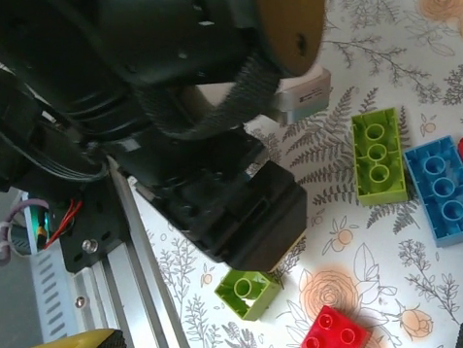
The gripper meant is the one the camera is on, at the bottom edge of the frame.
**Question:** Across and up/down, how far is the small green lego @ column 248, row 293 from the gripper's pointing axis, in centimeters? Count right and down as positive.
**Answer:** -2.6, 9.4

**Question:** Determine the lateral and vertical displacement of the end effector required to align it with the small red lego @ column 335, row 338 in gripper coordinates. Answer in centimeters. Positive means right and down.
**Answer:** 2.9, 10.2

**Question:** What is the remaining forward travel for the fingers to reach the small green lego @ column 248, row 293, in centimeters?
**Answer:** 13.7

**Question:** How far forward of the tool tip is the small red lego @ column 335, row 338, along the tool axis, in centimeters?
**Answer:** 10.3

